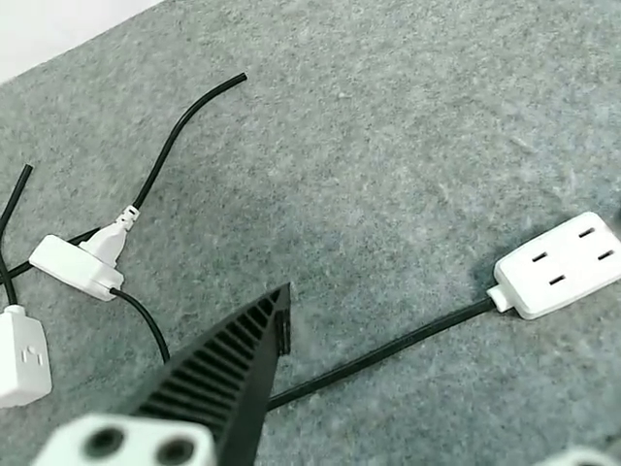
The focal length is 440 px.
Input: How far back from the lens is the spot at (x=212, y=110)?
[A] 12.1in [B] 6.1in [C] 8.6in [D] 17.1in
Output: A
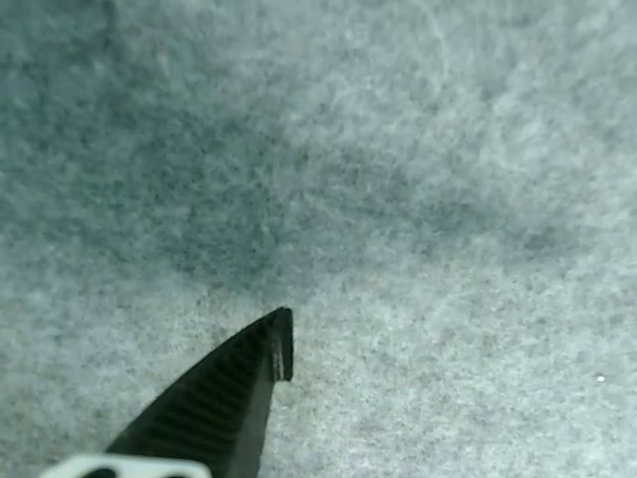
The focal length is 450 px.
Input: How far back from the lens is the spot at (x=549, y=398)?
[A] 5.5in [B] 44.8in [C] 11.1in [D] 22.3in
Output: A
